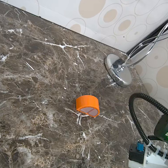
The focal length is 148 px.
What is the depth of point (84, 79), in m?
0.460
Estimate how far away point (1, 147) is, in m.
0.236
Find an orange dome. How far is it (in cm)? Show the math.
Pixel: (87, 106)
Opposite edges: (76, 106), (99, 106)
Apparent span = 99 − 76 = 23 px
Physical span ≈ 5.8 cm
Distance = focal length × physical span / apparent span = 148 × 5.8 / 23 = 37.3 cm
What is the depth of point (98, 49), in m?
0.623
